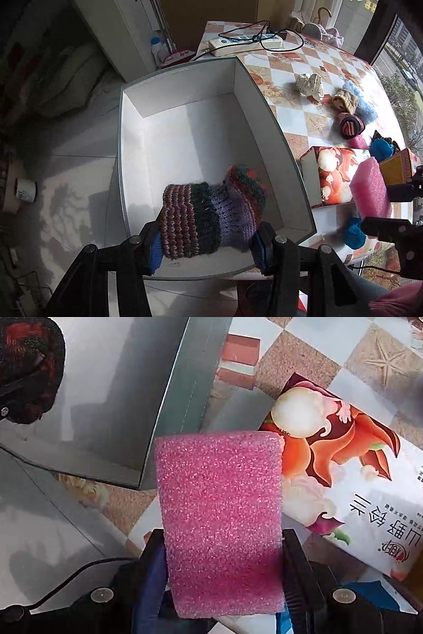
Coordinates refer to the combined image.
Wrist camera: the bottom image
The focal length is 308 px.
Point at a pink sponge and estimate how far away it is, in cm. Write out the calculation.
Location: (222, 517)
Endpoints: (163, 527), (281, 522)
Apparent size = sqrt((281 - 163)^2 + (527 - 522)^2) = 118 px
Actual size ≈ 4.2 cm
Distance = focal length * actual size / apparent size = 308 * 4.2 / 118 = 11.0 cm
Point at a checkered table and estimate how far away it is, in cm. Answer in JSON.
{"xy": [371, 318], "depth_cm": 26.1}
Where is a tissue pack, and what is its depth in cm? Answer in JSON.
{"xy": [361, 487], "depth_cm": 19.4}
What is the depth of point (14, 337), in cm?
12.2
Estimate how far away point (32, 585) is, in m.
0.965
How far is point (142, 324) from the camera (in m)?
0.299
